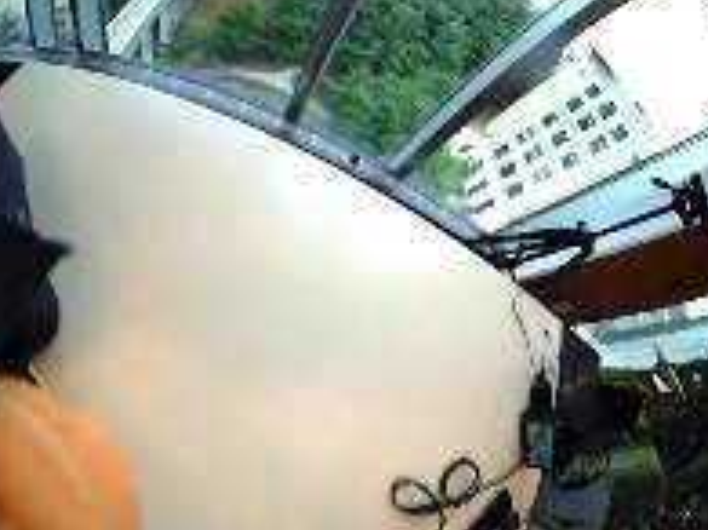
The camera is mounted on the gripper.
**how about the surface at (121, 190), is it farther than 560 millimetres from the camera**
nope

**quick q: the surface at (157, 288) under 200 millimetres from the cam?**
nope

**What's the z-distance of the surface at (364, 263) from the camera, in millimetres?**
Depth: 464 millimetres.

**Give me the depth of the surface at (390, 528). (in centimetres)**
The depth is 32.2 centimetres.

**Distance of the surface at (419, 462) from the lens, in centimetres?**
Around 39.2 centimetres.

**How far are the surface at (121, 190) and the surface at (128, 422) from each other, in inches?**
Estimated: 11.9 inches.

